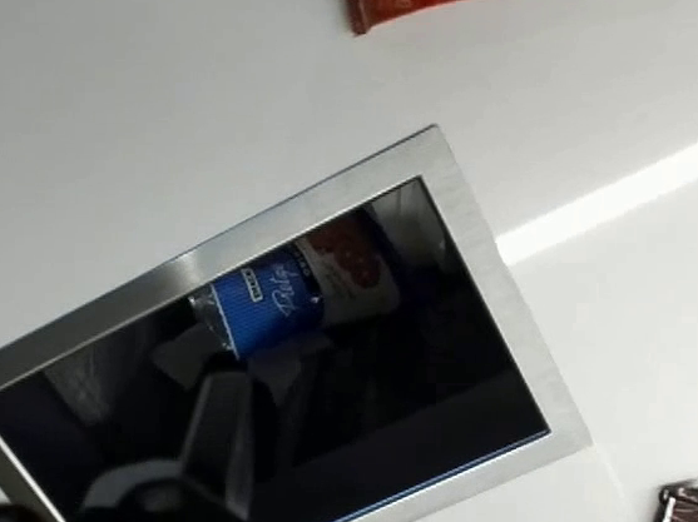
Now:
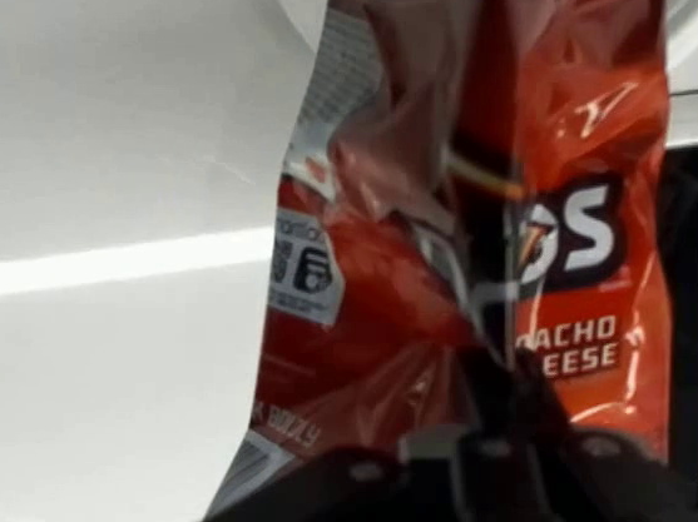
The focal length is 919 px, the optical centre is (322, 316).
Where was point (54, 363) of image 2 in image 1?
[679, 163]
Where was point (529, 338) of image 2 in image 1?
moved
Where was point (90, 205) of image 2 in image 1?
[693, 20]
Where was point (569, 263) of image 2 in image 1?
out of view
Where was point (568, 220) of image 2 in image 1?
out of view
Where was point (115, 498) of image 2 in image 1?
out of view
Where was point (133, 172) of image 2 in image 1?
out of view
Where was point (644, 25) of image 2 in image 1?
out of view
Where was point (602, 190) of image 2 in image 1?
out of view
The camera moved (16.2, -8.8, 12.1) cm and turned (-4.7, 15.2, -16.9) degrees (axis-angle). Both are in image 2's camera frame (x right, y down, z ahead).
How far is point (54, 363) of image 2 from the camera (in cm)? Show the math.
In image 1: (679, 163)
Lens distortion: small
Without the rotation = (679, 163) rotated by (4.7, -15.2, 16.9) degrees = (462, 169)
Parallax in x = 462 - 54 = 408 px
Pixels from centre = 462 - 322 = 140 px
Depth = (focal length * move right - pixels from centre * move ahead) / parallax = (919 * 16.2 - 140 * 12.1) / 408 = (14887.8 - 1694) / 408 = 13193.8 / 408 = 32.3 cm
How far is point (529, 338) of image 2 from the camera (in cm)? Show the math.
In image 1: it moved, so can't triangulate
Depth ~ 15.4 cm
